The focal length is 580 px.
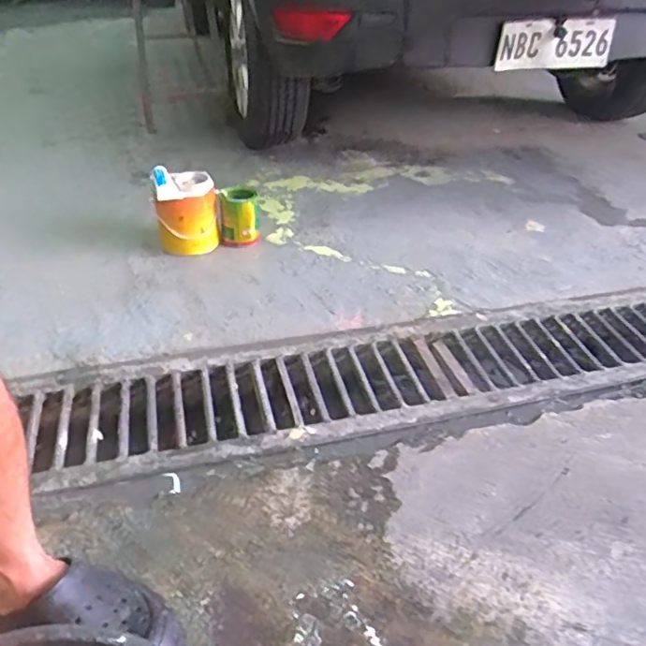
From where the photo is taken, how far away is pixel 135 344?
1.193m

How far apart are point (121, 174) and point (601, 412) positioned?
5.232 ft

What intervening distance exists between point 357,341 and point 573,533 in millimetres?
551

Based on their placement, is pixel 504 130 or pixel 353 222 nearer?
pixel 353 222

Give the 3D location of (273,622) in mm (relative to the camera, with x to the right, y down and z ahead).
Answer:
(-60, 366, 706)

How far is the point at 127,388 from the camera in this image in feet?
3.636

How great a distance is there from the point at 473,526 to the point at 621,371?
56.7 cm

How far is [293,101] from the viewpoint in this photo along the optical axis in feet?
5.915

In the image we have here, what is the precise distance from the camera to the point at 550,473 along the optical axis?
938 mm

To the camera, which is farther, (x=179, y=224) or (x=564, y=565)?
(x=179, y=224)

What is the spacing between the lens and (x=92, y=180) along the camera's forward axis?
6.172 ft

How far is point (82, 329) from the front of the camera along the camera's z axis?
122.8 centimetres

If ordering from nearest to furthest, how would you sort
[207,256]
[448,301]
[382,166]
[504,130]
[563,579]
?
[563,579] < [448,301] < [207,256] < [382,166] < [504,130]

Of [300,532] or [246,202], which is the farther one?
[246,202]

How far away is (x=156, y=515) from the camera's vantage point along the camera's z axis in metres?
0.868

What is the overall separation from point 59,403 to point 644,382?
1.146 metres

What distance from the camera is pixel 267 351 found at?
117.7cm

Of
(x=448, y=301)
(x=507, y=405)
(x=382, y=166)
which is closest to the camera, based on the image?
(x=507, y=405)

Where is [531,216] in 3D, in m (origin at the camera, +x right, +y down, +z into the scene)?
(0.612, -0.312, 1.693)

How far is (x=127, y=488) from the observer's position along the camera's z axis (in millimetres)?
916

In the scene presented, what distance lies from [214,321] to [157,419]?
0.267m

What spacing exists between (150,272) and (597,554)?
43.16 inches

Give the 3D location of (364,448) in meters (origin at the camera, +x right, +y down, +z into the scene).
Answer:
(0.072, 0.219, 1.001)
